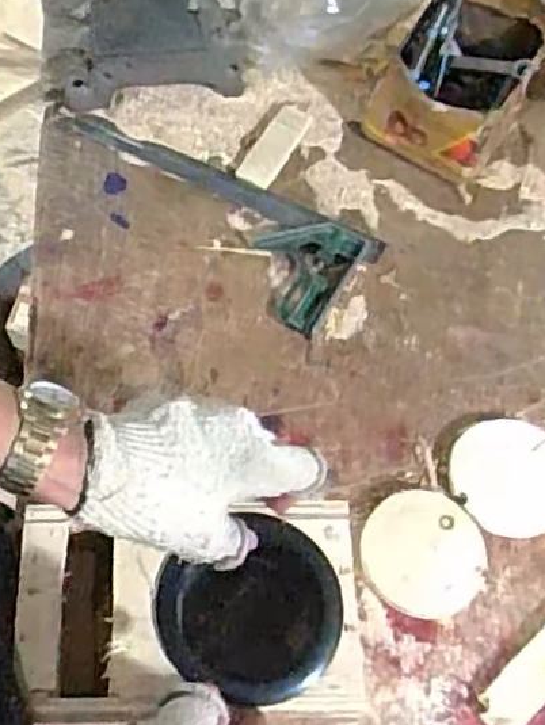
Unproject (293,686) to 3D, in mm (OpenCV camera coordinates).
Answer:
(10, 175, 464)

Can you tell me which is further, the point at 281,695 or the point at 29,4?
the point at 29,4

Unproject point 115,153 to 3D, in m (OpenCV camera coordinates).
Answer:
(-0.137, -0.183, 0.713)

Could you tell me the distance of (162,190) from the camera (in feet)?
2.30

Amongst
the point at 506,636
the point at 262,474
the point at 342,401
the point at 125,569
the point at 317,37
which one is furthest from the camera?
the point at 317,37

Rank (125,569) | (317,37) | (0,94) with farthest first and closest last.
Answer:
(0,94), (317,37), (125,569)

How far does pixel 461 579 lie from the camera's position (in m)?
0.57

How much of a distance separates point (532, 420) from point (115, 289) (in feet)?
1.08

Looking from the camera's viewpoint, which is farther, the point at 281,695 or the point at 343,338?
the point at 343,338

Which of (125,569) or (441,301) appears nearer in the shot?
(125,569)

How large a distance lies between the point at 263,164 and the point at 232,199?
42mm

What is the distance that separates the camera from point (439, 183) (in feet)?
2.32

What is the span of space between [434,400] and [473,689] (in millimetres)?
196

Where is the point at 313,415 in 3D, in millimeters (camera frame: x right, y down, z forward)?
(29, 38, 623)

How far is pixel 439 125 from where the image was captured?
66.0 cm

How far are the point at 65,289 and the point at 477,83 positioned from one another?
1.243 feet

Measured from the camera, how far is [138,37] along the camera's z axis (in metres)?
0.71

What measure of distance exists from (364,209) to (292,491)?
1.024 ft

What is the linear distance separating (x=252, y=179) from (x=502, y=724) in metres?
0.44

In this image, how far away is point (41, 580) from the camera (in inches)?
19.06

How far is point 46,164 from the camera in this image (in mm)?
705

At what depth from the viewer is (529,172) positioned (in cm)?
70.7

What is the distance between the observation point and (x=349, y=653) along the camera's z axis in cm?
47.4
